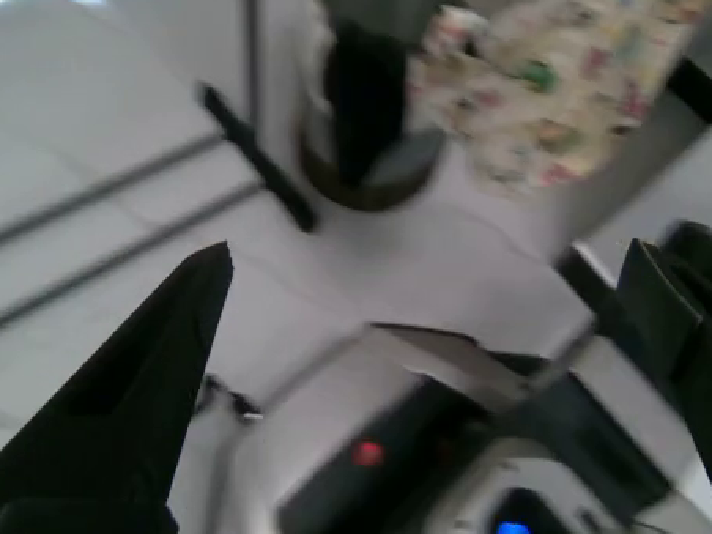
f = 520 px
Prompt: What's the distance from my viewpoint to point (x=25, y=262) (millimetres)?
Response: Approximately 899 millimetres.

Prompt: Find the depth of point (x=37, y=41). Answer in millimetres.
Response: 1111 millimetres, roughly.

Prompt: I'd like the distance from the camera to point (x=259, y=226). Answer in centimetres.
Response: It's roughly 101.7 centimetres from the lens.

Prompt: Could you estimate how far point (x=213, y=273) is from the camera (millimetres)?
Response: Point (x=213, y=273) sits about 219 millimetres away.

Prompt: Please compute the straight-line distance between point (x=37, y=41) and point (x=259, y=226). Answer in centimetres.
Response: Just about 62.7 centimetres.

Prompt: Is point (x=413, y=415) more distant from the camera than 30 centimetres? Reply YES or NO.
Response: YES

